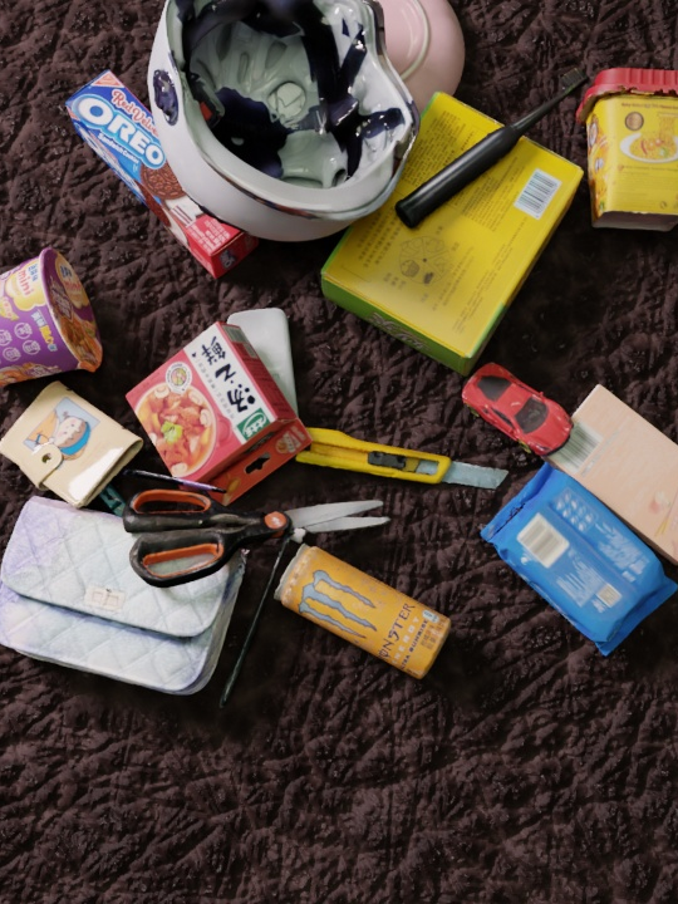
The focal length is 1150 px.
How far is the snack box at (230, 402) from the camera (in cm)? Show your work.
Edges: (173, 356), (260, 482)
Physical size parallel to the image plane ≈ 13.4 cm
Apparent size = √((260 - 173)² + (482 - 356)²) = 153 px
Distance = focal length × physical size / apparent size = 1150 × 13.4 / 153 = 100.7 cm
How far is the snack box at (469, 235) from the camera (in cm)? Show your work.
Edges: (498, 122), (377, 327)
Physical size parallel to the image plane ≈ 21.6 cm
Apparent size = √((498 - 377)² + (327 - 122)²) = 238 px
Distance = focal length × physical size / apparent size = 1150 × 21.6 / 238 = 104.4 cm
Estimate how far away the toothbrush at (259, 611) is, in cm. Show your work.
Edges: (299, 529), (219, 698)
Physical size parallel to the image plane ≈ 16.3 cm
Apparent size = √((299 - 219)² + (698 - 529)²) = 187 px
Distance = focal length × physical size / apparent size = 1150 × 16.3 / 187 = 100.2 cm
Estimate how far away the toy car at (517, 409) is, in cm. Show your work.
Edges: (469, 378), (565, 442)
Physical size parallel to the image plane ≈ 10.3 cm
Apparent size = √((565 - 469)² + (442 - 378)²) = 115 px
Distance = focal length × physical size / apparent size = 1150 × 10.3 / 115 = 103.0 cm
